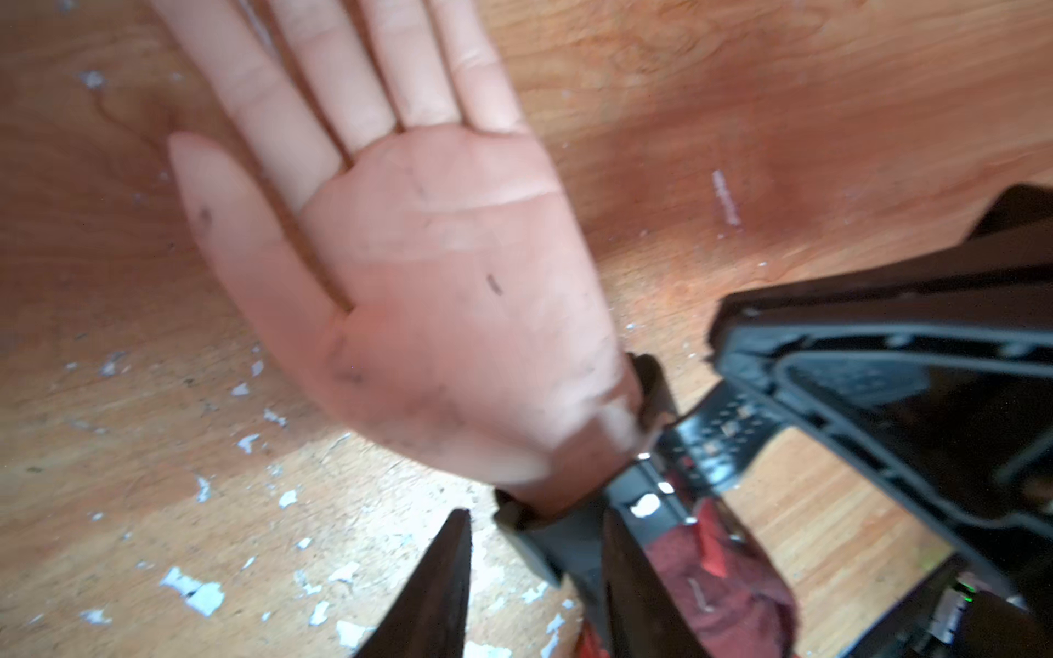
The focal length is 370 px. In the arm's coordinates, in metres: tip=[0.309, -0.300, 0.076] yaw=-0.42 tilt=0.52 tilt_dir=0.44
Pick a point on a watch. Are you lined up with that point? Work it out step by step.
Watch: pixel (554, 541)
Going straight down, the gripper lands at: (515, 498)
Gap right in the picture ≈ 0.009 m
Gap up in the picture ≈ -0.009 m
Picture right, in the arm's axes = (cos(yaw), sin(yaw)) = (cos(-0.42), sin(-0.42)) = (0.913, -0.408)
Picture up, in the arm's axes = (-sin(yaw), cos(yaw)) = (0.408, 0.913)
Move = gap right · picture right + gap up · picture up = 0.009 · (0.913, -0.408) + (-0.009) · (0.408, 0.913) = (0.005, -0.012) m
New position = tip + move = (0.309, -0.300) + (0.005, -0.012) = (0.314, -0.312) m
Distance to move = √(0.005² + (-0.012)²) = 0.013 m
Lined up (within 0.02 m)? 0.013 < 0.02, so yes
